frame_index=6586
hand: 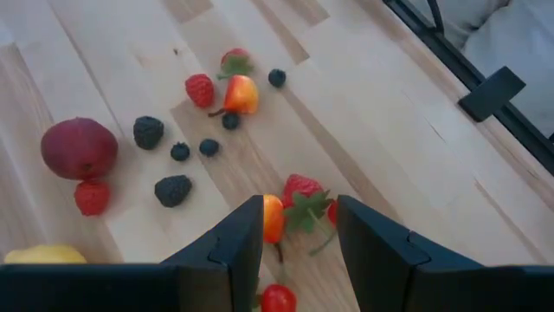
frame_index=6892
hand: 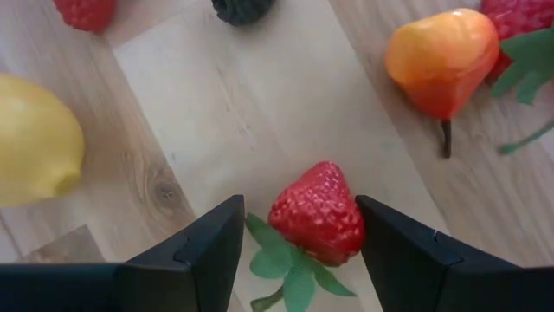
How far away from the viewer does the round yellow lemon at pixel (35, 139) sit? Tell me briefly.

Close to 8.8 centimetres.

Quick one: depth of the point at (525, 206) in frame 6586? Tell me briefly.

It's 21.8 centimetres away.

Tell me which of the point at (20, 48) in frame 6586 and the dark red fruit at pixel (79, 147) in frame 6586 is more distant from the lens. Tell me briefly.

The point at (20, 48) in frame 6586.

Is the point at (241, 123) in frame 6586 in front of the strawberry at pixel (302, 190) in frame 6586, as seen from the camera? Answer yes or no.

No.

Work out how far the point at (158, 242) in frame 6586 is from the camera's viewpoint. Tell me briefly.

Maybe 21.2 centimetres.

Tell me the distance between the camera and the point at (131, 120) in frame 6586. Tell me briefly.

Its depth is about 24.0 centimetres.

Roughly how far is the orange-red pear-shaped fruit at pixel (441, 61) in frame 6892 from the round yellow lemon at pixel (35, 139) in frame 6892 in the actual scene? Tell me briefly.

About 12.7 centimetres, straight-line.

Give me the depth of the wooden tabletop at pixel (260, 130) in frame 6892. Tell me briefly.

11.0 centimetres, roughly.

